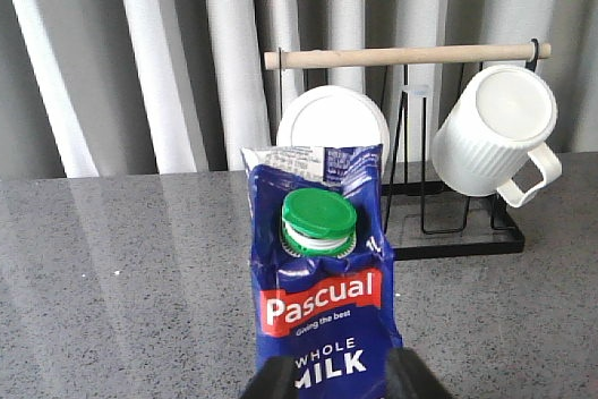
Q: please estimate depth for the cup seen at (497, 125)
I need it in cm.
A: ~42.9 cm
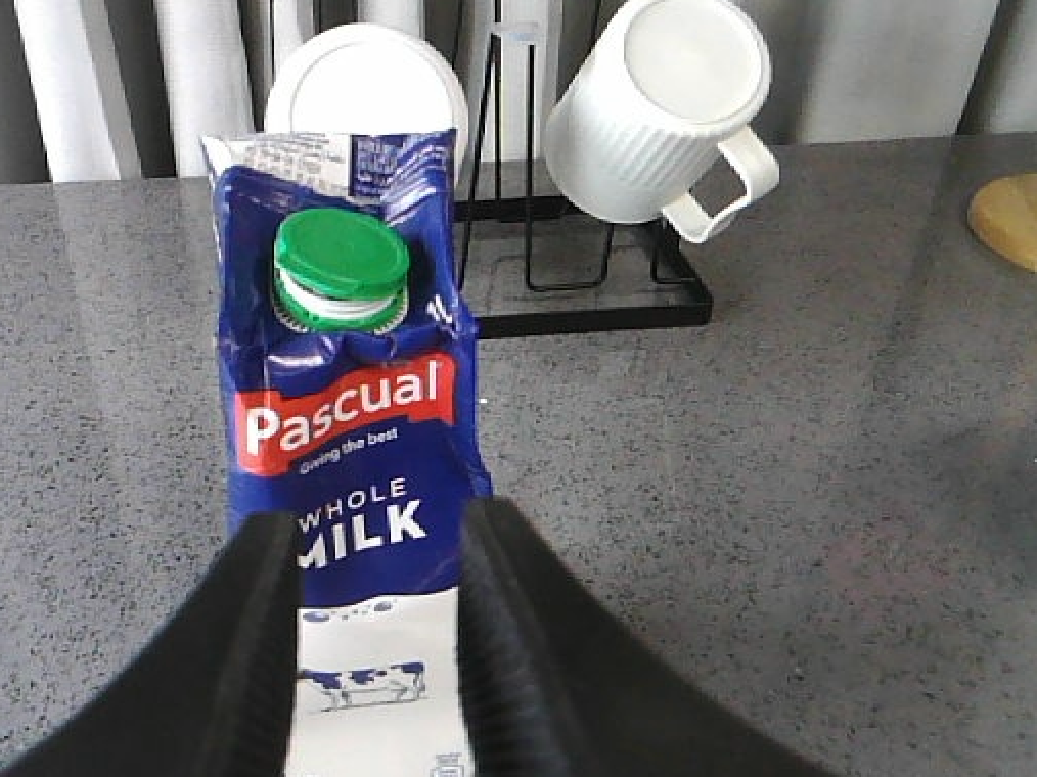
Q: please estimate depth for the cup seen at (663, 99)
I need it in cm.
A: ~42.9 cm
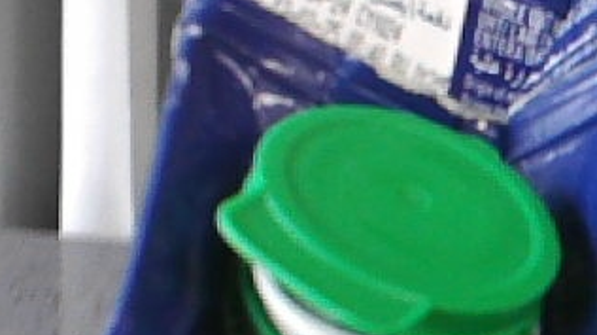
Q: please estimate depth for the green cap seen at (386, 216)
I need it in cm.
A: ~8.0 cm
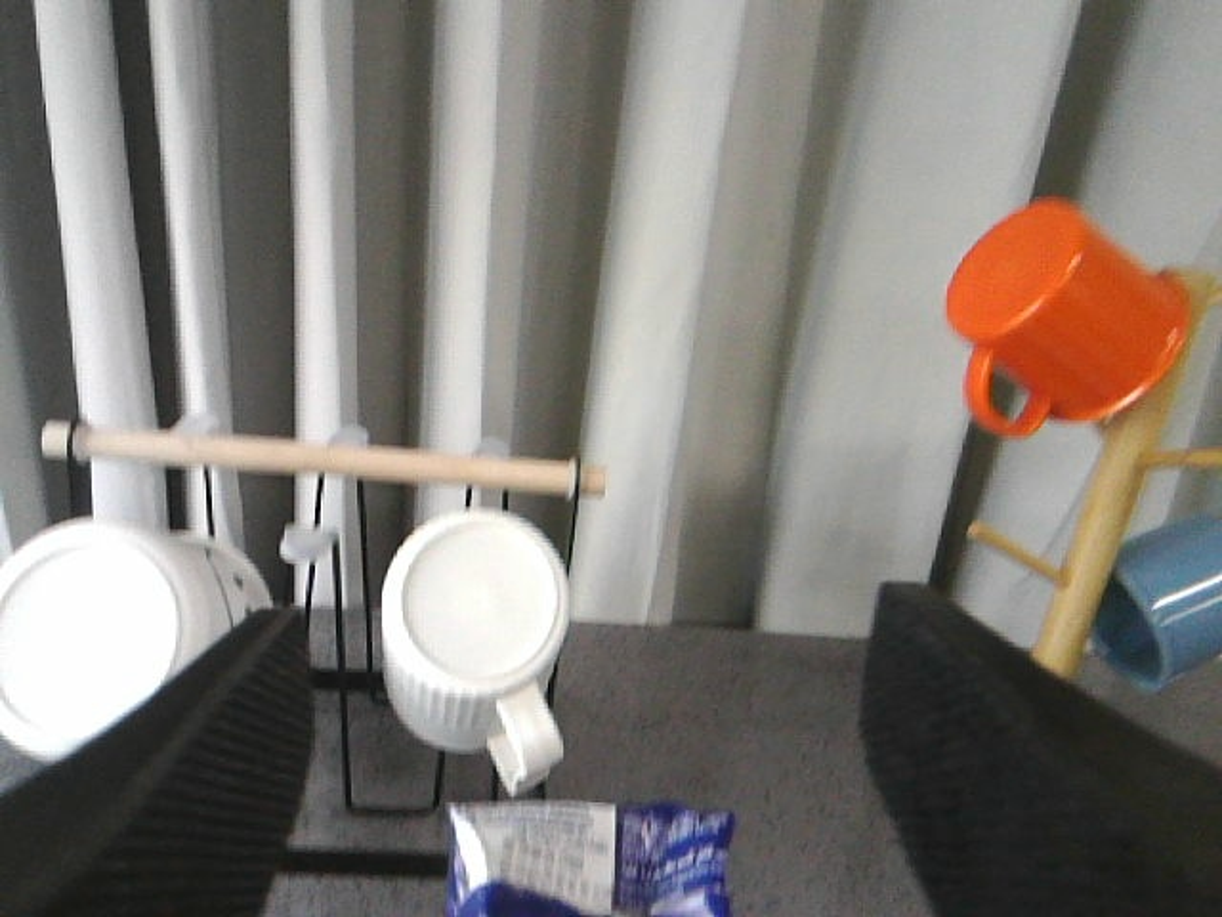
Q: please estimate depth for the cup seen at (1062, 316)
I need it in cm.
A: ~36.6 cm
